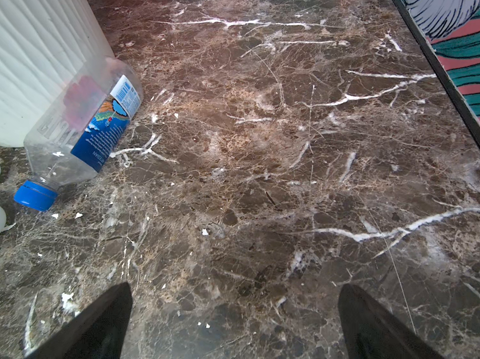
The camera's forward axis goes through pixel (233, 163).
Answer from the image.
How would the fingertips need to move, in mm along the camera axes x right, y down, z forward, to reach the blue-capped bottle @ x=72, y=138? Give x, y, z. (-164, -85, 127)
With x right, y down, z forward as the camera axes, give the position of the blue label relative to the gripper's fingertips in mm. (-146, -97, 152)
